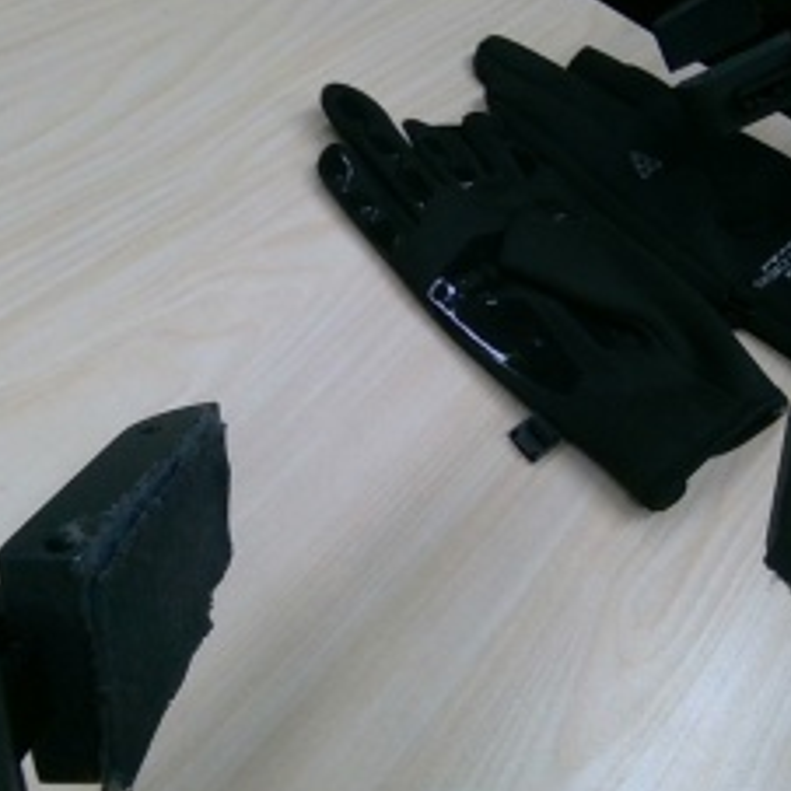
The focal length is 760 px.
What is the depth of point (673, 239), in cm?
32.2
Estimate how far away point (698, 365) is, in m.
0.274
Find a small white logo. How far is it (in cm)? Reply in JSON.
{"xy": [785, 267], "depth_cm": 32.1}
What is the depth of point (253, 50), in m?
0.345
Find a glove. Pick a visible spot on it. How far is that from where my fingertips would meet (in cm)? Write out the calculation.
Where the fingertips would meet: at (499, 453), depth ≈ 11.4 cm
Glove: at (561, 306), depth ≈ 28.5 cm
Ahead = object depth − fingertip depth = 28.5 − 11.4 = 17.1 cm
Right of the fingertips ≈ 3.8 cm
Down from the fingertips ≈ -4.4 cm
Straight-line distance = √(ahead² + right² + down²) = √(17.1² + 3.8² + (-4.4)²) = 18.1 cm
